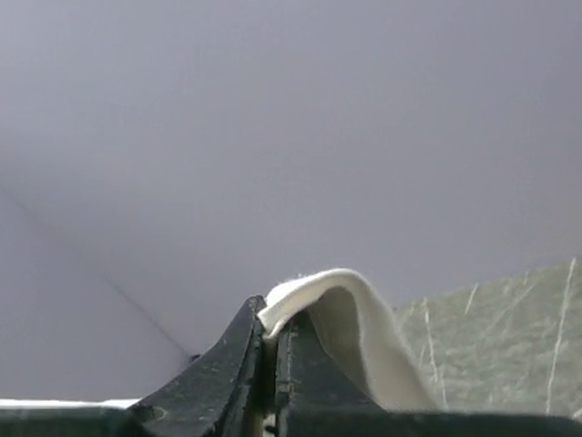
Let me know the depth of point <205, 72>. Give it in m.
0.758 m
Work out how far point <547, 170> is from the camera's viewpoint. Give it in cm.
73.8 cm
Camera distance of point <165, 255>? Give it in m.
1.032 m
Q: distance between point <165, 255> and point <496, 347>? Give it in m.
0.599 m
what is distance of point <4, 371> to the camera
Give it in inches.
35.7 in
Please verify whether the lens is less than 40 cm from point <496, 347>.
no
